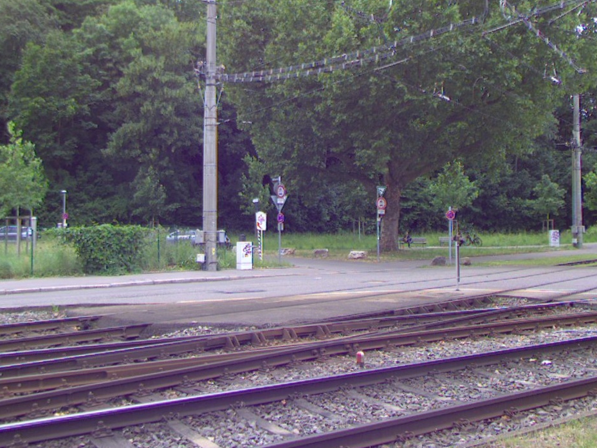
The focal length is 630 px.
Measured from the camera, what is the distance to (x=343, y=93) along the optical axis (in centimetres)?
3247

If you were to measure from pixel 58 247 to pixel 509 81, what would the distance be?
72.4ft

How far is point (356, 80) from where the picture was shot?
3021 cm

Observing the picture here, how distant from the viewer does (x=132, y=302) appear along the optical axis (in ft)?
40.8

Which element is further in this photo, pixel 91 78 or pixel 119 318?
pixel 91 78

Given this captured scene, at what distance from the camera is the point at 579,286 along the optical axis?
16.8 meters

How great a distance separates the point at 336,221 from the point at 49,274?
40.7 meters

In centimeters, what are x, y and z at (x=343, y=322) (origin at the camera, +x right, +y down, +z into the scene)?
(75, 161, 1085)

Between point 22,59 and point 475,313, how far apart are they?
51281mm

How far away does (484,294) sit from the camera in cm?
1554

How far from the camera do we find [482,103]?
3574 cm

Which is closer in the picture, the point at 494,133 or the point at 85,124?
the point at 494,133

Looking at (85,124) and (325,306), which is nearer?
(325,306)

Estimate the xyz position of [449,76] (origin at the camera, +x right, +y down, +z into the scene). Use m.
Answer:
(6.86, -6.50, 29.37)

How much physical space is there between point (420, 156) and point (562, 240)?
13.1m

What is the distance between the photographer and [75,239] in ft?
73.2

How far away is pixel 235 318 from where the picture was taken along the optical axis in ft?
34.1

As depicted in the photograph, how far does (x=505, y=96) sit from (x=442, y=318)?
2300 centimetres

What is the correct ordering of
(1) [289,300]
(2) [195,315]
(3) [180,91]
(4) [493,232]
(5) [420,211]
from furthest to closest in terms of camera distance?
1. (5) [420,211]
2. (4) [493,232]
3. (3) [180,91]
4. (1) [289,300]
5. (2) [195,315]

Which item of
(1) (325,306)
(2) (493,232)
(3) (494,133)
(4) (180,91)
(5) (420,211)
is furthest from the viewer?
(5) (420,211)

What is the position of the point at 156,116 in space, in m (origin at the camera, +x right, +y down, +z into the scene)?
(-11.48, -8.30, 49.94)

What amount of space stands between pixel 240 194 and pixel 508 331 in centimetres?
4546

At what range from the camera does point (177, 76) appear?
5044 cm
